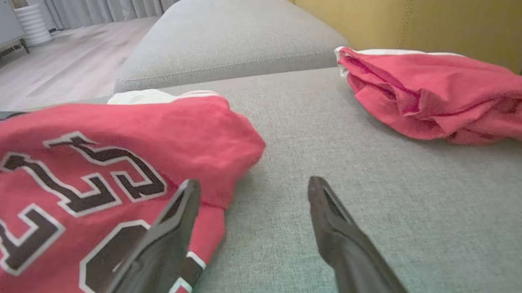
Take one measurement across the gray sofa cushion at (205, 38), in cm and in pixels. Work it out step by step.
Physical size ≈ 47.6 cm
Edge pixels: (136, 47), (325, 23)
Apparent size = √((325 − 136)² + (47 − 23)²) = 191 px
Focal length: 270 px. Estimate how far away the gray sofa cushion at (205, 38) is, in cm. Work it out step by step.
Distance = focal length × physical size ÷ apparent size = 270 × 47.6 ÷ 191 = 67.3 cm
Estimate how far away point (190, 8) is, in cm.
94.6
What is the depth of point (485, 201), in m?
0.166
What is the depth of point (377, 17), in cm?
53.0
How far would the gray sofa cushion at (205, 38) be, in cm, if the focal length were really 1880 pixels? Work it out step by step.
Distance = focal length × physical size ÷ apparent size = 1880 × 47.6 ÷ 191 = 468.5 cm
